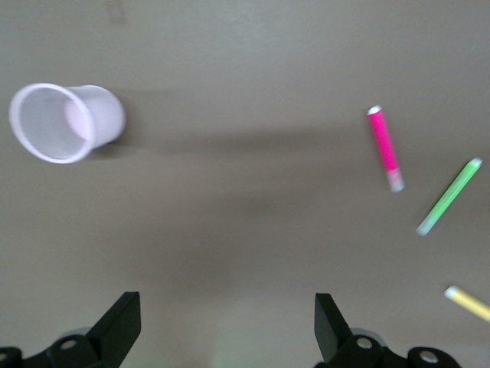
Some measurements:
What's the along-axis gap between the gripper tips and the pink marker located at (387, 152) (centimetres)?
26.6 centimetres
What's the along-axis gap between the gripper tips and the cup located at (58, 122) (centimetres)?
25.6 centimetres
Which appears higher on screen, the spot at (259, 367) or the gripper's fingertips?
the gripper's fingertips
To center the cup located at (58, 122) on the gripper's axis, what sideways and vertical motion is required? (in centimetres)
left: 25.2 centimetres; up: 13.0 centimetres
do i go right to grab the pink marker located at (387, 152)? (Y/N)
Y
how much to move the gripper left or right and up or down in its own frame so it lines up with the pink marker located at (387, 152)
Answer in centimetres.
right: 20.9 centimetres; up: 8.8 centimetres
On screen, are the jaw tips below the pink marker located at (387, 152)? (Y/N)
Y
